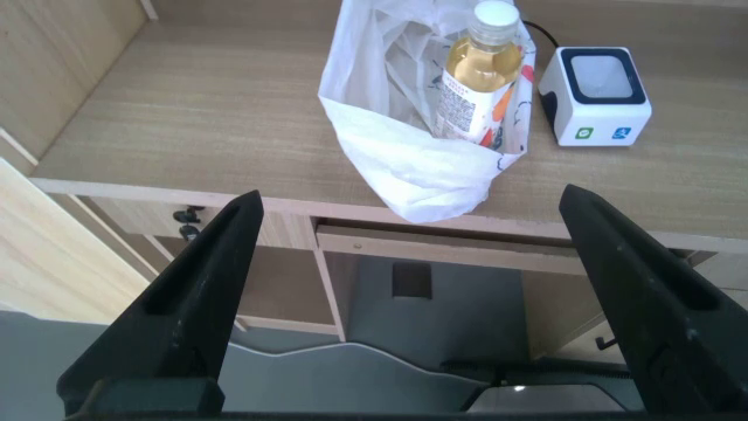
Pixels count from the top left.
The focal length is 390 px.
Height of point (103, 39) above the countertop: 3.1 centimetres
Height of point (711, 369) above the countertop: 27.6 centimetres
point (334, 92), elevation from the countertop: 9.1 centimetres
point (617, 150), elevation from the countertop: 0.0 centimetres
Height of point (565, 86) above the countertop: 6.0 centimetres
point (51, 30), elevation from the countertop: 8.1 centimetres
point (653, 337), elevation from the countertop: 26.4 centimetres
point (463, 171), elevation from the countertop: 5.8 centimetres
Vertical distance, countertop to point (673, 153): 0.0 centimetres
